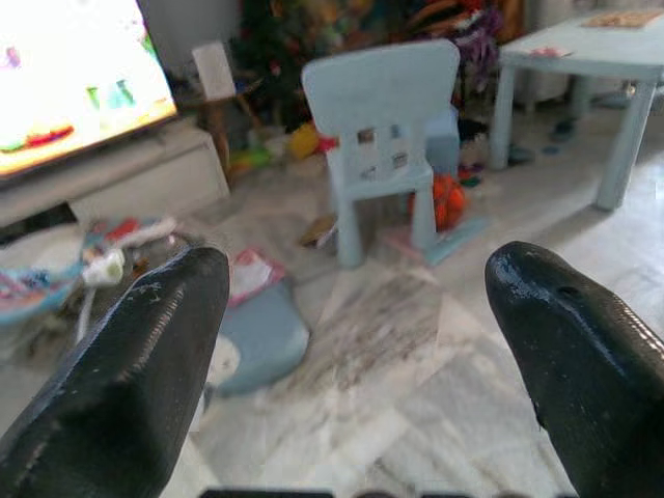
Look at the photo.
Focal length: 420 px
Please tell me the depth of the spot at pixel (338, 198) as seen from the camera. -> 121.2 cm
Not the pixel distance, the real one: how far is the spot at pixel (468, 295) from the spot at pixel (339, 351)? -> 39.6 cm
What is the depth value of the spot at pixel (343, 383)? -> 101.0 cm
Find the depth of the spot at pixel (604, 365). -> 6.3 cm
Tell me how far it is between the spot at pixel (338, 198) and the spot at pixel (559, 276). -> 114.3 cm
